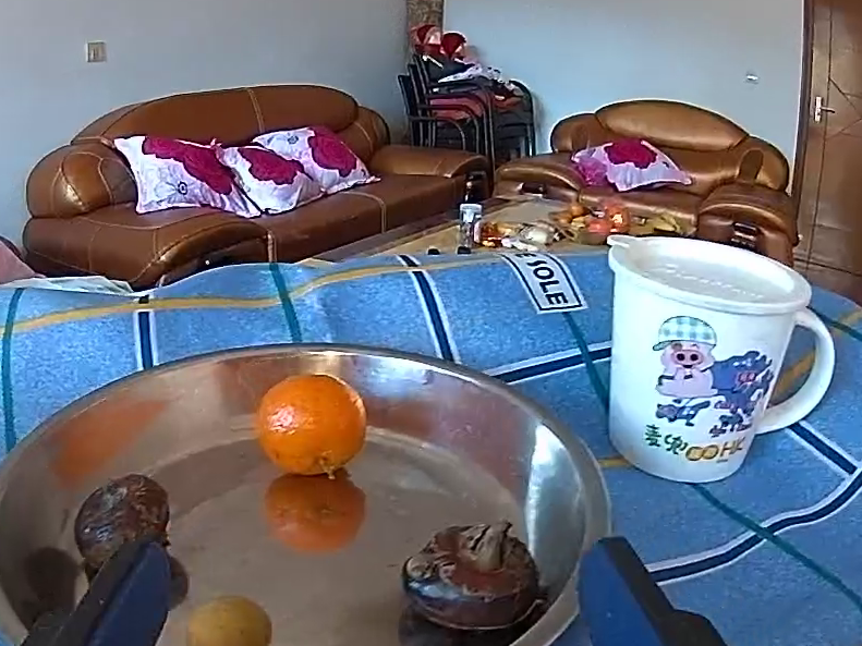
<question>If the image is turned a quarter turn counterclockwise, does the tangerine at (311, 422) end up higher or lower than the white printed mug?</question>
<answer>lower</answer>
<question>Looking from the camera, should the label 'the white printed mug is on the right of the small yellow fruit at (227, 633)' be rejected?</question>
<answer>no</answer>
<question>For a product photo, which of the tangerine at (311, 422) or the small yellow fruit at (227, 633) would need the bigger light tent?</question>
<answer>the tangerine</answer>
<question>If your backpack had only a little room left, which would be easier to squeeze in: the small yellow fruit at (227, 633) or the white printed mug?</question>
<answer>the small yellow fruit</answer>
